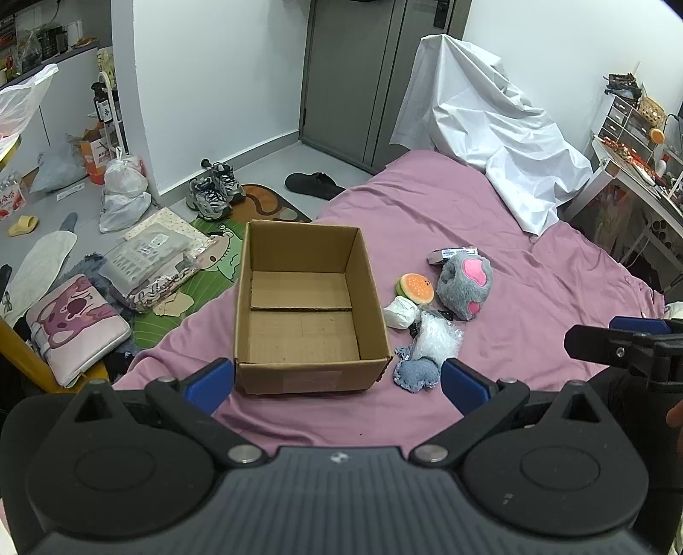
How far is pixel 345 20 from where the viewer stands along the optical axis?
1040mm

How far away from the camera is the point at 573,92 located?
27.64 inches

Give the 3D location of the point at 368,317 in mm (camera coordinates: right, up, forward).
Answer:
(35, -37, 357)

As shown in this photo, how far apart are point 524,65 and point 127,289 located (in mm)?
1502

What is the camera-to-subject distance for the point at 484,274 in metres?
0.415

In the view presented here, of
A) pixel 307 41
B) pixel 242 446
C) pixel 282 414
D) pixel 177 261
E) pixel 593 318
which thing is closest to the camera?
pixel 242 446

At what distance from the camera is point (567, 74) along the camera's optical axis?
0.679 metres

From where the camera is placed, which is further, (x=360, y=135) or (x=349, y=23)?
(x=360, y=135)

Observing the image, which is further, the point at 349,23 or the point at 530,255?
the point at 349,23

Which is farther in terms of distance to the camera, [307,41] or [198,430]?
[307,41]

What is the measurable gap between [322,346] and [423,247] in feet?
0.843

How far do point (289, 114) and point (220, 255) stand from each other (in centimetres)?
90.5

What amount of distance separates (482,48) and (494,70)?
0.200 meters

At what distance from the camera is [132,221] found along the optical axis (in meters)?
1.043

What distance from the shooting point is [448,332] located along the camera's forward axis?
39.0 cm

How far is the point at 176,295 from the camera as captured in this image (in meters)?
0.890

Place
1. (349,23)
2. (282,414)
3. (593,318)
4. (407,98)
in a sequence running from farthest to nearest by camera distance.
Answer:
1. (349,23)
2. (407,98)
3. (593,318)
4. (282,414)

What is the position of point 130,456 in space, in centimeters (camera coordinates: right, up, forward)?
(-4.4, -3.6, 4.9)

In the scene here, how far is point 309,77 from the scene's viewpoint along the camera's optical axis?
4.407 ft

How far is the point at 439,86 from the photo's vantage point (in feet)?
2.260

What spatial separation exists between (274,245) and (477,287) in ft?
0.910

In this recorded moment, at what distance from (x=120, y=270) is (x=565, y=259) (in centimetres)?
122.7

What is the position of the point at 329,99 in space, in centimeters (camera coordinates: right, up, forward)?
(-4.0, 91.3, 137.0)
